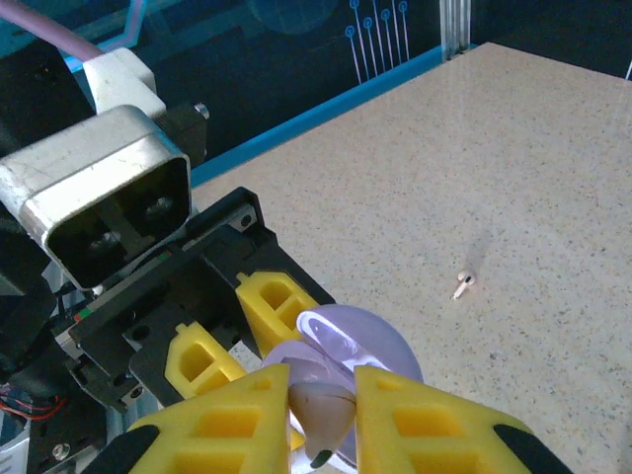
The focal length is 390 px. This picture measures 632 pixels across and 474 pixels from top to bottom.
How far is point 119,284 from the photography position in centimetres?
14.4

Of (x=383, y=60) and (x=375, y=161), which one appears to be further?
(x=383, y=60)

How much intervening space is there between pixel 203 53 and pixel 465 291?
513 mm

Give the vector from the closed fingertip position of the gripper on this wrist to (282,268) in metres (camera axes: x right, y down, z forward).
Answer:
(-0.015, -0.024, 0.059)

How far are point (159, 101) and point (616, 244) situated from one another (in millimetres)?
410

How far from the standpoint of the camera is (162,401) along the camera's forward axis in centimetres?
12.0

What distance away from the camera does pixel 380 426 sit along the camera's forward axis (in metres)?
0.063

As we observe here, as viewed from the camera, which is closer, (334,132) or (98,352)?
(98,352)

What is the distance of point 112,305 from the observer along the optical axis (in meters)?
0.138

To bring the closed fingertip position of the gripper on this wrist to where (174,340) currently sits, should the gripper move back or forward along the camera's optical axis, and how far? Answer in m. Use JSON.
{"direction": "forward", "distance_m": 0.038}

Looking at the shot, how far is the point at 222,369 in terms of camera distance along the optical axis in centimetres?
12.9

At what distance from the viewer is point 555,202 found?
1.347ft

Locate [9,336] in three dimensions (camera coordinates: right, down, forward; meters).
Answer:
(-0.256, 0.079, 0.318)

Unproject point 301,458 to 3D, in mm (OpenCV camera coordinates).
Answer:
(-4, 52, 91)

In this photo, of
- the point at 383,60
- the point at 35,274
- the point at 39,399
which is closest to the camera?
the point at 35,274

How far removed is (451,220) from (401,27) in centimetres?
46.4

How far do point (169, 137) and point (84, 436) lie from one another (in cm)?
36.1

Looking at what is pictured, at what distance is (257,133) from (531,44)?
0.487 m

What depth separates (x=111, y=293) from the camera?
14.2 cm

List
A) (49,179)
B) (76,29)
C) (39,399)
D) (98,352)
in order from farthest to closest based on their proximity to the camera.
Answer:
(76,29), (39,399), (98,352), (49,179)

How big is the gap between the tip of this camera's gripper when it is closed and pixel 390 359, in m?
0.031

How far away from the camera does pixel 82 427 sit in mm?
360

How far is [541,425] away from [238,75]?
2.007ft

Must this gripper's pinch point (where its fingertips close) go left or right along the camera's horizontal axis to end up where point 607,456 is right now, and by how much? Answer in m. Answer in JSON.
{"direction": "right", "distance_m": 0.192}

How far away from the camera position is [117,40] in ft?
1.752

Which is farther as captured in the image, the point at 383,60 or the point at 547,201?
the point at 383,60

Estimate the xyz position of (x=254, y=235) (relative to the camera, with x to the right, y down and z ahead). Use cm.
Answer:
(-3.0, -0.3, 18.7)
